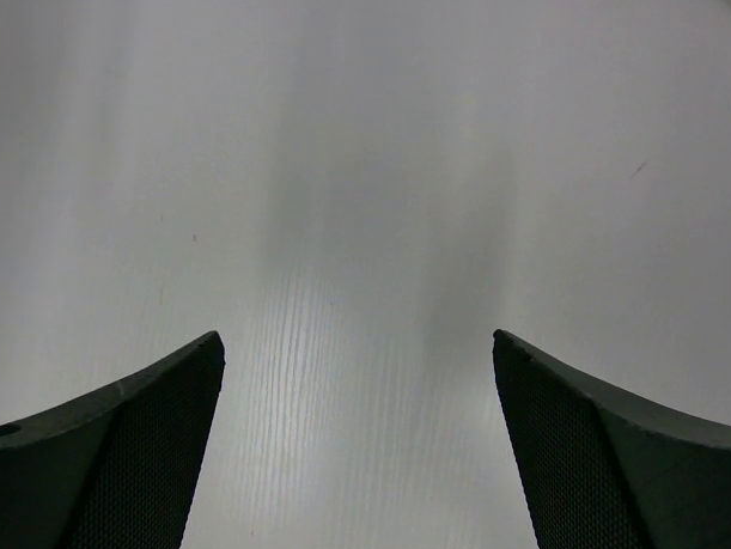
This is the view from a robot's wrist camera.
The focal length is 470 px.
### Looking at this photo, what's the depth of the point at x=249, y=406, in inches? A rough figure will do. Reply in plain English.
The camera is separated from the point at x=249, y=406 by 12 inches.

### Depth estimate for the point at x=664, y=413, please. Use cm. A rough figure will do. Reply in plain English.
The depth of the point at x=664, y=413 is 9 centimeters.

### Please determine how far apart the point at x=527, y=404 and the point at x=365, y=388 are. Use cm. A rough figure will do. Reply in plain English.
The estimated distance from the point at x=365, y=388 to the point at x=527, y=404 is 18 centimeters.

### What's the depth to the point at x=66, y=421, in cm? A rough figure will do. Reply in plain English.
Along the camera's viewing axis, the point at x=66, y=421 is 8 centimeters out.

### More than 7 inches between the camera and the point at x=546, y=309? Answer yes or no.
yes

